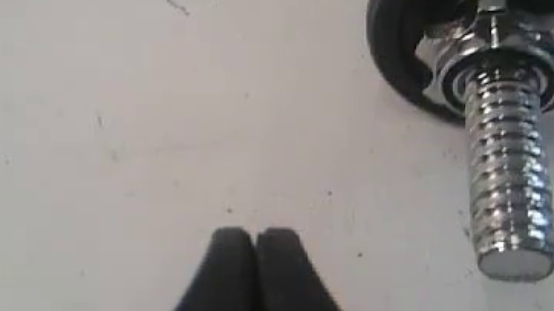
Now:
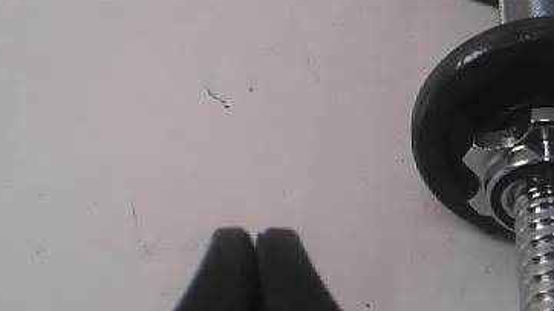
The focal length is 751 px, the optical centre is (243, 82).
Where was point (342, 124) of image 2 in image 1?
[302, 25]
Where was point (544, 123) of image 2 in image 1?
[490, 12]
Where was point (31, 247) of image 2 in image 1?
[2, 160]
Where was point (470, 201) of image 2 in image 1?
[424, 90]
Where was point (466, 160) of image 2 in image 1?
[418, 51]
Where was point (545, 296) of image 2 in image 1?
[491, 174]
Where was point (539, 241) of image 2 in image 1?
[487, 124]
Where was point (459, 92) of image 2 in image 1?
out of view
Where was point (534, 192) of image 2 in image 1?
[483, 78]
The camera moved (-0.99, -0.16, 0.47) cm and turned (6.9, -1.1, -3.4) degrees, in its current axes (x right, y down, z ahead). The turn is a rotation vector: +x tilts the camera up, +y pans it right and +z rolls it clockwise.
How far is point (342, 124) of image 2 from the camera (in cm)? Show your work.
Same point in image 1: (302, 25)
Lens distortion: small
With the camera's turn undone = (302, 25) rotated by (-6.9, 1.1, 3.4) degrees = (317, 120)
Parallax in x = 317 − 342 = -25 px
Pixels from centre = 317 − 243 = 74 px
Depth = (focal length × move right − pixels from centre × move ahead) ÷ parallax = (751 × (-0.99) − 74 × 0.47) ÷ (-25) = (-743.49 − 34.78) ÷ (-25) = -778.27 ÷ (-25) = 31.1 cm
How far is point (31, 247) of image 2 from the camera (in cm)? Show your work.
Same point in image 1: (2, 160)
Lens distortion: small
With the camera's turn undone = (2, 160) rotated by (-6.9, 1.1, 3.4) degrees = (6, 238)
Parallax in x = 6 − 31 = -25 px
Pixels from centre = 6 − 243 = -237 px
Depth = (focal length × move right − pixels from centre × move ahead) ÷ parallax = (751 × (-0.99) − (-237) × 0.47) ÷ (-25) = (-743.49 − (-111.39)) ÷ (-25) = -632.1 ÷ (-25) = 25.3 cm
